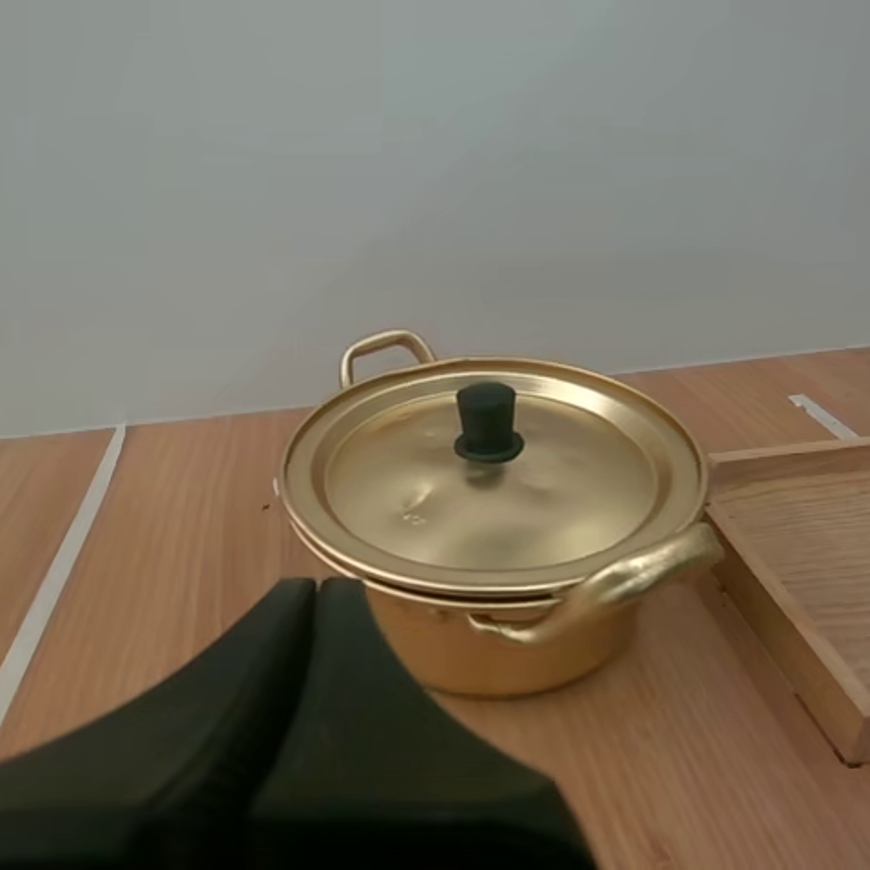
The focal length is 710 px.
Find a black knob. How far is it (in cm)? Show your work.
Pixel: (488, 439)
Edge pixels: (489, 383), (489, 461)
Apparent span = 461 − 383 = 78 px
Actual span ≈ 3.1 cm
Distance = focal length × actual span ÷ apparent span = 710 × 3.1 ÷ 78 = 28.2 cm
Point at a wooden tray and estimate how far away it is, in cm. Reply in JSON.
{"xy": [840, 570], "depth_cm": 30.7}
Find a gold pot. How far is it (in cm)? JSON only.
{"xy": [504, 499], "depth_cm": 26.1}
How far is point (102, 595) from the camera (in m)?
0.344
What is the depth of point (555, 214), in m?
0.447
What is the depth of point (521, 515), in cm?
25.5
